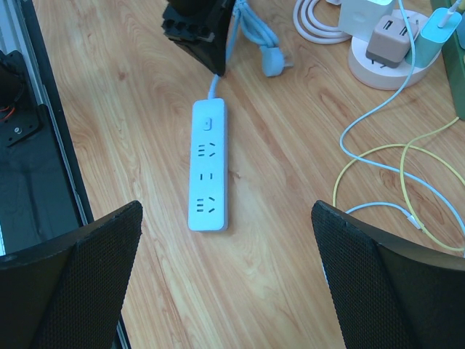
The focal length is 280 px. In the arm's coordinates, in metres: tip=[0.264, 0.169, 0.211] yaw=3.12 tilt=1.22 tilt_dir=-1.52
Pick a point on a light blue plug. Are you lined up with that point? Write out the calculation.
Light blue plug: at (439, 30)
Spot straight below the gripper: (261, 247)
Error right in the picture ≈ 0.200 m
Error up in the picture ≈ 0.204 m
Picture right, in the arm's axes = (cos(yaw), sin(yaw)) = (cos(3.12), sin(3.12)) = (-1.000, 0.022)
Picture up, in the arm's axes = (-sin(yaw), cos(yaw)) = (-0.022, -1.000)
Move = error right × picture right + error up × picture up = 0.200 × (-1.000, 0.022) + 0.204 × (-0.022, -1.000) = (-0.204, -0.200) m
Goal = tip + move = (0.264, 0.169) + (-0.204, -0.200) = (0.060, -0.031) m
Length of the move = √((-0.204)² + (-0.200)²) = 0.286 m
Lined up (within 0.02 m)? 0.286 ≥ 0.02, so no
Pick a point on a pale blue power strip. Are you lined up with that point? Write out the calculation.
Pale blue power strip: at (208, 166)
Spot straight below the gripper: (261, 247)
Error right in the picture ≈ -0.059 m
Error up in the picture ≈ 0.097 m
Picture right, in the arm's axes = (cos(yaw), sin(yaw)) = (cos(3.12), sin(3.12)) = (-1.000, 0.022)
Picture up, in the arm's axes = (-sin(yaw), cos(yaw)) = (-0.022, -1.000)
Move = error right × picture right + error up × picture up = -0.059 × (-1.000, 0.022) + 0.097 × (-0.022, -1.000) = (0.057, -0.098) m
Goal = tip + move = (0.264, 0.169) + (0.057, -0.098) = (0.321, 0.071) m
Length of the move = √(0.057² + (-0.098)²) = 0.113 m
Lined up (within 0.02 m)? 0.113 ≥ 0.02, so no
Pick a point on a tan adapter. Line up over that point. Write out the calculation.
Tan adapter: at (389, 43)
Spot straight below the gripper: (261, 247)
Error right in the picture ≈ 0.154 m
Error up in the picture ≈ 0.203 m
Picture right, in the arm's axes = (cos(yaw), sin(yaw)) = (cos(3.12), sin(3.12)) = (-1.000, 0.022)
Picture up, in the arm's axes = (-sin(yaw), cos(yaw)) = (-0.022, -1.000)
Move = error right × picture right + error up × picture up = 0.154 × (-1.000, 0.022) + 0.203 × (-0.022, -1.000) = (-0.158, -0.200) m
Goal = tip + move = (0.264, 0.169) + (-0.158, -0.200) = (0.106, -0.031) m
Length of the move = √((-0.158)² + (-0.200)²) = 0.255 m
Lined up to begin with (within 0.02 m)? 0.255 ≥ 0.02, so no
